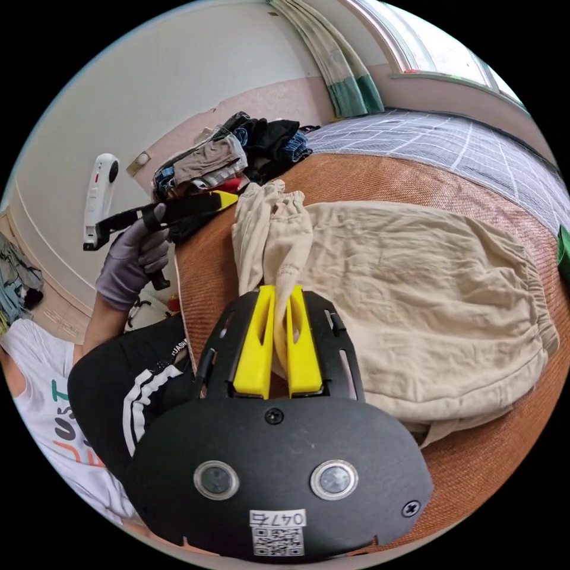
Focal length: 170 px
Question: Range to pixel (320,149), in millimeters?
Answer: Pixel (320,149) sits about 507 mm away.

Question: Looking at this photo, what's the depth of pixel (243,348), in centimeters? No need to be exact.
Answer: 7 cm from the camera.

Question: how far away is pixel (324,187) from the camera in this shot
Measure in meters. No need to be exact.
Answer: Its depth is about 0.33 m.

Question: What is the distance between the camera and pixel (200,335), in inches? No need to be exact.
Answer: 10 in.

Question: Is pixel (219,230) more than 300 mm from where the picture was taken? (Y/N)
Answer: Y.

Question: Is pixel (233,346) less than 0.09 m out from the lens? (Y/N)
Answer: Y.

